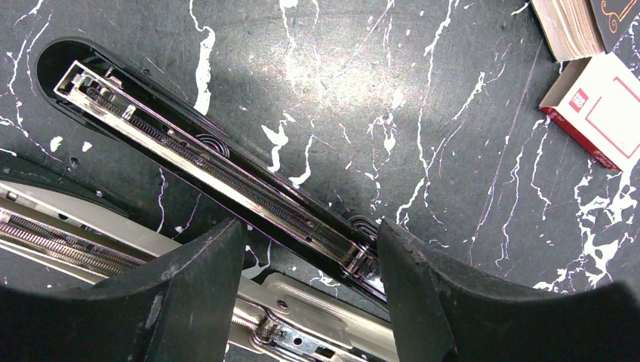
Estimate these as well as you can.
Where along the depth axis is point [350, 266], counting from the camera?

Roughly 16.7 cm

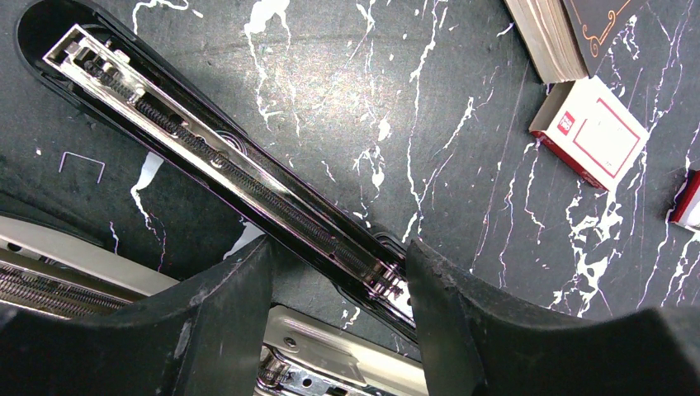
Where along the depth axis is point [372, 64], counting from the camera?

Roughly 15.1 cm

